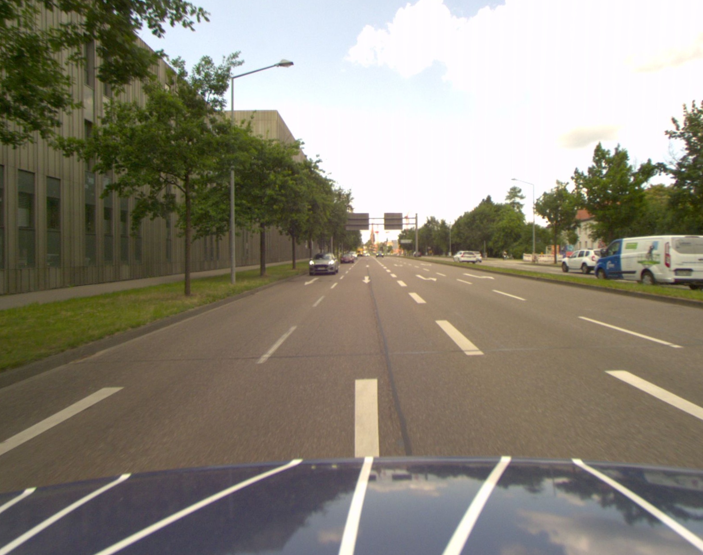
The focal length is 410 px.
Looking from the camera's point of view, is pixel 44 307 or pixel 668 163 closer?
pixel 44 307

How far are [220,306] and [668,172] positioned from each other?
86.2 ft

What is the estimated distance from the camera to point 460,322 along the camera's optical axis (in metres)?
8.92

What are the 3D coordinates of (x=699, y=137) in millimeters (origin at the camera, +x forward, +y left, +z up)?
(21920, -19981, 8028)

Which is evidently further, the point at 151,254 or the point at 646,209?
the point at 646,209

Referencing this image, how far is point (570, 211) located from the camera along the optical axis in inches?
1558

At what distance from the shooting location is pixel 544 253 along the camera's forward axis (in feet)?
190

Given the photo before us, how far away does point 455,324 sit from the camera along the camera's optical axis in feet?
28.6

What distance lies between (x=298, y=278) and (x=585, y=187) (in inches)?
951

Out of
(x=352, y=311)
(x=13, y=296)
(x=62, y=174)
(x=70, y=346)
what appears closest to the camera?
(x=70, y=346)

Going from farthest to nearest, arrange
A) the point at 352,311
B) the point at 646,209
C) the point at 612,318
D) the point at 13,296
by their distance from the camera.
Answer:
the point at 646,209 > the point at 13,296 > the point at 352,311 > the point at 612,318

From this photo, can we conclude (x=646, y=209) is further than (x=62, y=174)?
Yes

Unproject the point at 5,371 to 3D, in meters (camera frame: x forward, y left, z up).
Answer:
(5.88, 4.73, -1.27)

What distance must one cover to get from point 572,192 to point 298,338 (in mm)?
34840

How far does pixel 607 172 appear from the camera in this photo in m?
31.8

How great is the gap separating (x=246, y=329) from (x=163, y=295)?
788cm

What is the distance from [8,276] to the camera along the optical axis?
49.2 ft

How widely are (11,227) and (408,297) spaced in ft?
47.1

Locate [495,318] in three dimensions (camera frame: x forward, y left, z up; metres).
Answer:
(9.16, -3.30, -0.94)

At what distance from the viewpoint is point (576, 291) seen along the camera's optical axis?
1363cm

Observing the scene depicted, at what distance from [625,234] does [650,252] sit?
31.7 meters

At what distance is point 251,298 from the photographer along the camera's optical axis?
15610 mm

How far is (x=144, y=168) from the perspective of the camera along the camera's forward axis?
46.6 ft
